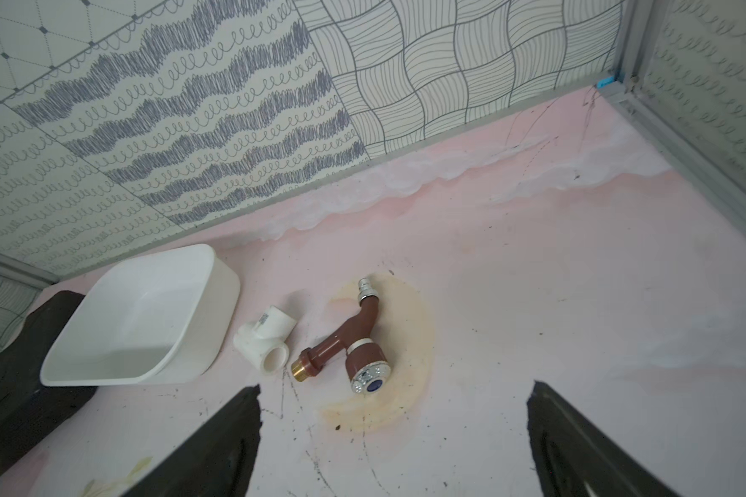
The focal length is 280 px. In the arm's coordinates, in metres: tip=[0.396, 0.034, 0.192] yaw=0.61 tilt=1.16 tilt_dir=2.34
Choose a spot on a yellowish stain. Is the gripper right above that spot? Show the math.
Yellowish stain: pixel (410, 341)
Going straight down, the gripper lands at: (467, 445)
Error right in the picture: about -0.043 m
Error up in the picture: about 0.081 m
Picture right, in the arm's axes = (cos(yaw), sin(yaw)) = (cos(0.61), sin(0.61)) = (0.820, 0.573)
Picture up, in the arm's axes = (-sin(yaw), cos(yaw)) = (-0.573, 0.820)
Move = error right * picture right + error up * picture up = -0.043 * (0.820, 0.573) + 0.081 * (-0.573, 0.820) = (-0.082, 0.042) m
Target = tip + move = (0.396, 0.034) + (-0.082, 0.042) = (0.314, 0.076) m
Distance to move = sqrt((-0.082)^2 + 0.042^2) = 0.092 m
Lined up (within 0.02 m)? 0.092 >= 0.02, so no
